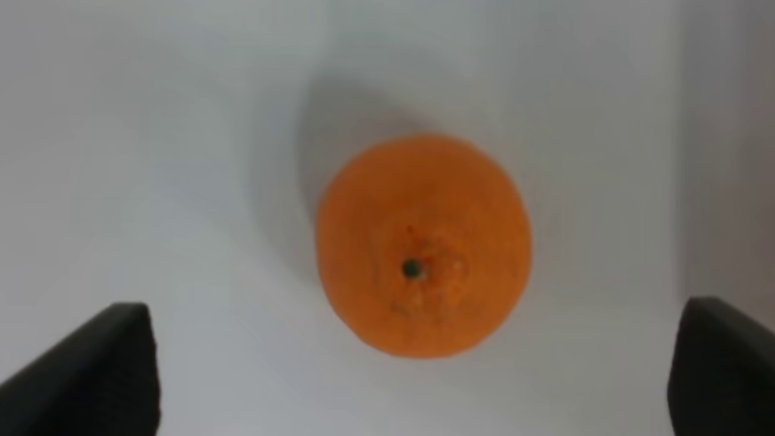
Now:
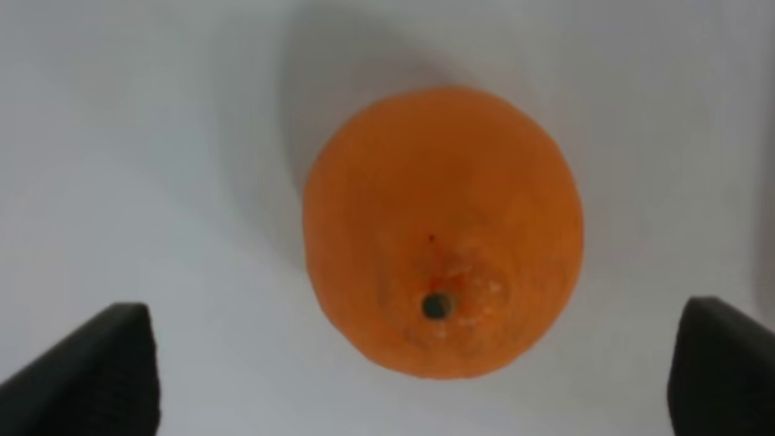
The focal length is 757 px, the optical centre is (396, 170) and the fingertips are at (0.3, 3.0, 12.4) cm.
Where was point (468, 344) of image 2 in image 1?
[440, 310]
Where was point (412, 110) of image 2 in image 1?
[397, 147]
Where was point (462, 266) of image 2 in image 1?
[433, 249]
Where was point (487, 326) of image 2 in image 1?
[453, 296]
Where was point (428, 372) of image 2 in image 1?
[410, 348]
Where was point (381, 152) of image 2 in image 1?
[374, 175]
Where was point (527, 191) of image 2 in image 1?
[482, 201]
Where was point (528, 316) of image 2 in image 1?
[486, 295]
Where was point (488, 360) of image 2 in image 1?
[457, 331]
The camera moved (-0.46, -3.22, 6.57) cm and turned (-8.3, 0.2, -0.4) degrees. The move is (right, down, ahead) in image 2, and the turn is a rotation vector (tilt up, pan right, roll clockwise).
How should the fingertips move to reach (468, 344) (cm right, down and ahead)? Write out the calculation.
Match in image 1: (440, 310)
Lens distortion: small
Corrected for the turn = (440, 310) rotated by (8.3, -0.2, 0.4) degrees = (436, 199)
Shift in y = 199 - 344 = -145 px
Pixels from centre = 199 - 170 = 29 px
Depth = (focal length * move down - pixels from centre * move ahead) / shift = (757 * (-3.22) - 29 * 6.57) / (-145) = (-2437.54 - 190.53) / (-145) = -2628.07 / (-145) = 18.1 cm
Right of the camera = (x - centre x) * depth / focal length = (468 - 396) * 18.1 / 757 = 1.7 cm
Down from the camera = (y - centre y) * depth / focal length = (344 - 170) * 18.1 / 757 = 4.2 cm
Offset = (right, down, depth) - fingertips = (1.7, 4.2, 18.1) - (0.3, 3.0, 12.4) = (1.4, 1.2, 5.7) cm
Is that point where the fingertips would close? no
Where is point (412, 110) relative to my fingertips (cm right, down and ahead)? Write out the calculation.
Match in image 1: (397, 147)
Lens distortion: small
Corrected for the turn = (397, 147) rotated by (8.3, -0.2, 0.4) degrees = (395, 36)
Shift in y = 36 - 110 = -74 px
Pixels from centre = 36 - 170 = -134 px
Depth = (focal length * move down - pixels from centre * move ahead) / shift = (757 * (-3.22) - (-134) * 6.57) / (-74) = (-2437.54 - (-880.38)) / (-74) = -1557.16 / (-74) = 21.0 cm
Right of the camera = (x - centre x) * depth / focal length = (412 - 396) * 21.0 / 757 = 0.4 cm
Down from the camera = (y - centre y) * depth / focal length = (110 - 170) * 21.0 / 757 = -1.7 cm
Offset = (right, down, depth) - fingertips = (0.4, -1.7, 21.0) - (0.3, 3.0, 12.4) = (0.1, -4.7, 8.6) cm
Is that point where the fingertips would close? no
